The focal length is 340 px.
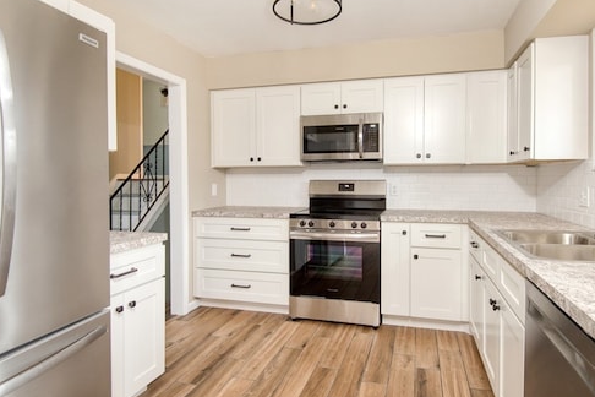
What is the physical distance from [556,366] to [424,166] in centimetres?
245

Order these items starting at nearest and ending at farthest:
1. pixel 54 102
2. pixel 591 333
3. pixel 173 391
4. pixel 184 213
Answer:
pixel 591 333 < pixel 54 102 < pixel 173 391 < pixel 184 213

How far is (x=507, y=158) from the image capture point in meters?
2.74

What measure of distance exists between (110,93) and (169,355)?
1.79m

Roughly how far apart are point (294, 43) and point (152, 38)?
121 centimetres

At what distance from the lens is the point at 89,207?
4.37 ft

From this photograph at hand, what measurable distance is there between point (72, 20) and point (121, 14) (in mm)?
1619

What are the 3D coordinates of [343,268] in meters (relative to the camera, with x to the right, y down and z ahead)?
(0.41, 0.60, 2.89)

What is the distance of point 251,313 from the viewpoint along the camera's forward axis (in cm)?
327

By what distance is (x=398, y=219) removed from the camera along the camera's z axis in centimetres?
273

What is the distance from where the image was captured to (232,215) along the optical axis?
3.22m

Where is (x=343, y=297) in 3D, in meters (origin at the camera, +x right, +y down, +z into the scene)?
(0.41, 0.84, 2.89)

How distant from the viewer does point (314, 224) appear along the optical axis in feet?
9.73

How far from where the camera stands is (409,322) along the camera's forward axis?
284 centimetres

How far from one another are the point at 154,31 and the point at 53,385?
2.66 metres

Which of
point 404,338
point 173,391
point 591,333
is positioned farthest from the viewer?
point 404,338

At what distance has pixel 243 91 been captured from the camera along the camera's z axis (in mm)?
3538

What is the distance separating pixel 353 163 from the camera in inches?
134

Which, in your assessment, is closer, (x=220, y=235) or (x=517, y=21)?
(x=517, y=21)

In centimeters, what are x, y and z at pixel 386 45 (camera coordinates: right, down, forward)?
(82, -140, 301)

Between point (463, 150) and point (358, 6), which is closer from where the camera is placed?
point (358, 6)

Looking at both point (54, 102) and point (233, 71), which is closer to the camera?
point (54, 102)

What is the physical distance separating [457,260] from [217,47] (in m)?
2.92
